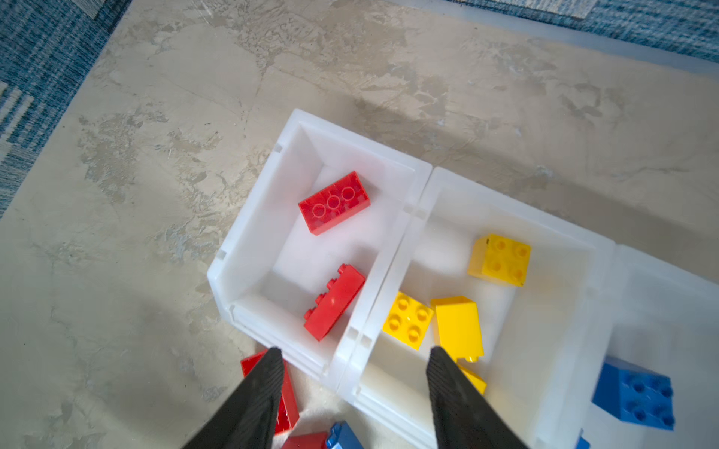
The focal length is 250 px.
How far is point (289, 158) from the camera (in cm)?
21.0
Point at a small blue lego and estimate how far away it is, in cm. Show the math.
Location: (633, 393)
Edge pixels: (629, 422), (647, 370)
Size in the image = sqrt((647 - 629)^2 + (422 - 370)^2) = 55 px
Actual size: about 3.5 cm
Distance = focal length * actual size / size in the image = 250 * 3.5 / 55 = 15.9 cm
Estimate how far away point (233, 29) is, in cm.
33.5
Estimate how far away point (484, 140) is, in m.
0.26
